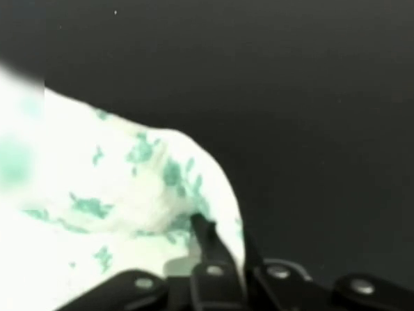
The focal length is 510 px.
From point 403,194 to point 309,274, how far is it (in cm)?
9.6

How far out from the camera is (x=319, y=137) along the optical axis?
0.391m

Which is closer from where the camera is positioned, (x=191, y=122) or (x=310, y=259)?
(x=191, y=122)

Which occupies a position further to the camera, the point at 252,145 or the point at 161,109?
the point at 252,145

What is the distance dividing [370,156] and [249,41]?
0.131 m

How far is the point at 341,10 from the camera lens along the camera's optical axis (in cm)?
36.1

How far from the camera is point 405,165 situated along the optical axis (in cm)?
41.4

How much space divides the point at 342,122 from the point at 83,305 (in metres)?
0.314

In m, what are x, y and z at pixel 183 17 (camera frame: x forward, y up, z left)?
(0.340, 0.089, 0.016)

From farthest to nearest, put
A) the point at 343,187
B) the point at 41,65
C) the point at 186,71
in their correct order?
1. the point at 343,187
2. the point at 186,71
3. the point at 41,65

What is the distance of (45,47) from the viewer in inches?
12.88

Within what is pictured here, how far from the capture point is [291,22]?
35.6 centimetres

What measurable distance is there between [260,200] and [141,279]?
287 mm

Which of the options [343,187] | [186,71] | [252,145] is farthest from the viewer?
[343,187]

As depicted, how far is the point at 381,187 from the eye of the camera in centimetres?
41.7

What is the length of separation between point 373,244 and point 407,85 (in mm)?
129

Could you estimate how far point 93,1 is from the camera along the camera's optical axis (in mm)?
324

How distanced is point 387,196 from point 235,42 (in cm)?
17.5

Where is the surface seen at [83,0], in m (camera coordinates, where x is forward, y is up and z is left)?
(0.323, 0.098, 0.078)

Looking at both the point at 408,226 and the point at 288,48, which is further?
the point at 408,226

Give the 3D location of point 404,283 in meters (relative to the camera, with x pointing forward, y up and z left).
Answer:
(0.458, -0.110, -0.165)

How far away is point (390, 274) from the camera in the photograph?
451mm

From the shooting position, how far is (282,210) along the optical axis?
1.337ft
